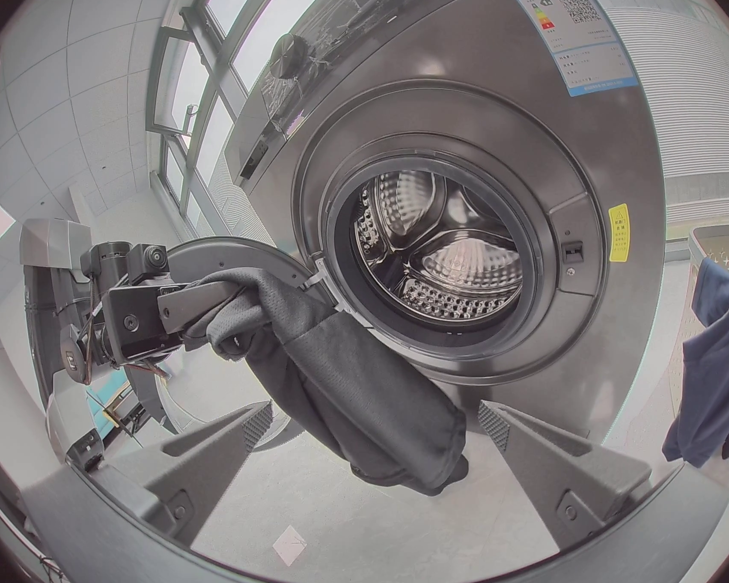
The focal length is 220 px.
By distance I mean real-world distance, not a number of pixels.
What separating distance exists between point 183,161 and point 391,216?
303.6 cm

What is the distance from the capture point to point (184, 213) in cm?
294.2

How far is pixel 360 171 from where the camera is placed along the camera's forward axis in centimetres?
25.1

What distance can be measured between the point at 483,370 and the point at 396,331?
17.3cm

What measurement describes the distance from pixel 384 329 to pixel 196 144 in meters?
2.740

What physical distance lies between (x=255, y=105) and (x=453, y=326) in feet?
1.641

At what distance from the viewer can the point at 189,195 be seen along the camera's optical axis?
2.536 metres

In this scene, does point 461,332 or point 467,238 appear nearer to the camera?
point 461,332

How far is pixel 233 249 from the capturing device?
13.47 inches

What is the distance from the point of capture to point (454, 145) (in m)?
0.180

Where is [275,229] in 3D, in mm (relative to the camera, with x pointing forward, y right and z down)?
(431, -183, -127)

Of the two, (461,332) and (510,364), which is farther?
(461,332)

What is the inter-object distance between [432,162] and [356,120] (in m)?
0.101

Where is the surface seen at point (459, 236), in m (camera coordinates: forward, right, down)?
(0.526, 0.241, -0.140)

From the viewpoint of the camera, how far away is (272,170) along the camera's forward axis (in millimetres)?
328

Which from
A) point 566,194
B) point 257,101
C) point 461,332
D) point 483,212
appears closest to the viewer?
point 566,194

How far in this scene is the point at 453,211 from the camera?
487 mm

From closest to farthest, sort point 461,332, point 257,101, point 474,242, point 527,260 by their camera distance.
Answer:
point 527,260 < point 257,101 < point 461,332 < point 474,242

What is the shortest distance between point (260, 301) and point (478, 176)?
21.2cm

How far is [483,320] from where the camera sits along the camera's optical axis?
13.69 inches

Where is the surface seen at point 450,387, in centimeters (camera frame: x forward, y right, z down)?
(40.3, 17.1, 19.1)

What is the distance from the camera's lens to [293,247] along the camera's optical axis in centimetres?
43.3

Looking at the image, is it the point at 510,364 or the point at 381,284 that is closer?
the point at 510,364
